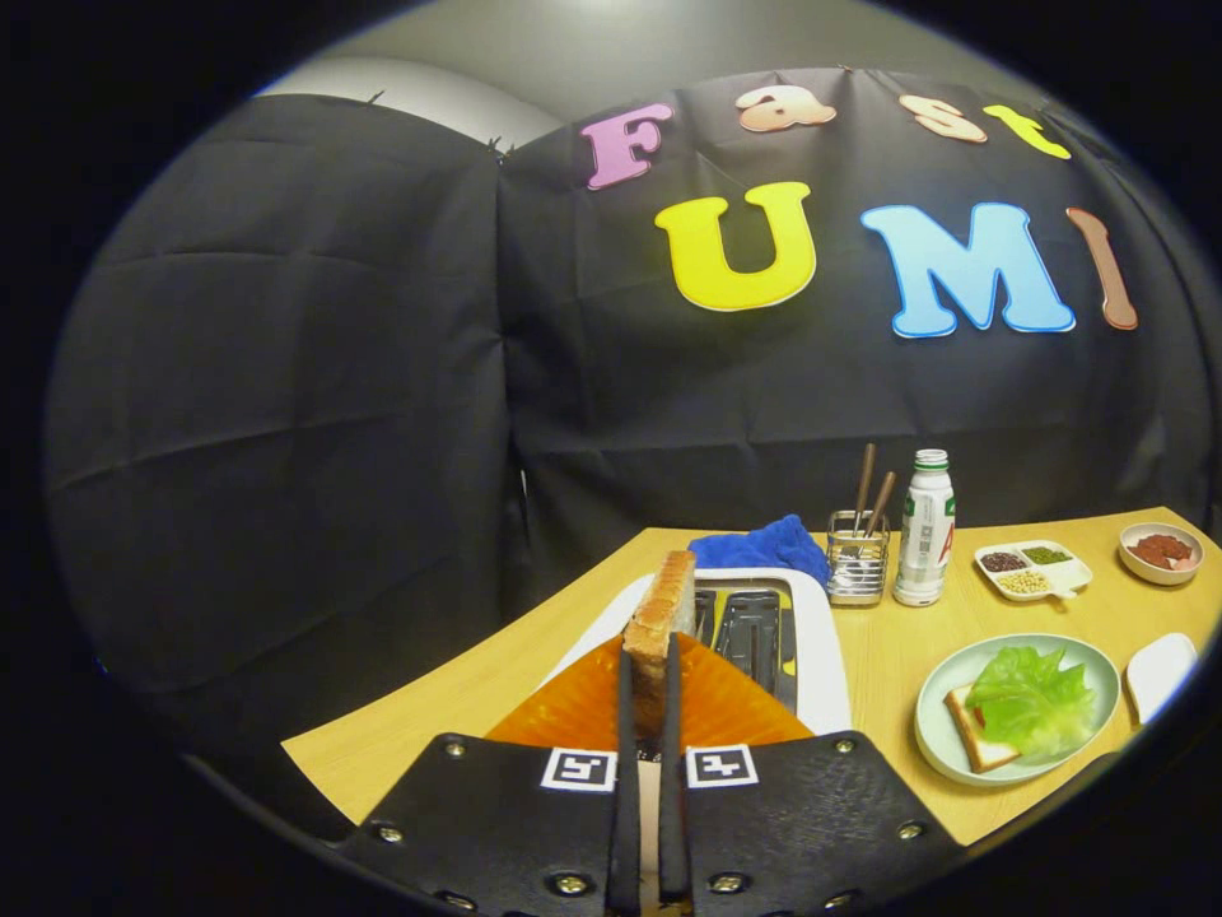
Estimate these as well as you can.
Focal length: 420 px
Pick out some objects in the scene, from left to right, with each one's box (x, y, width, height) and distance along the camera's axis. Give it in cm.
white divided dish: [541, 568, 311, 338], 11.6 cm
yellow letter U: [656, 182, 160, 129], 69.4 cm
blue cloth: [689, 515, 141, 72], 49.0 cm
metal wire utensil holder: [825, 509, 65, 97], 44.2 cm
white bottle: [892, 448, 64, 158], 37.8 cm

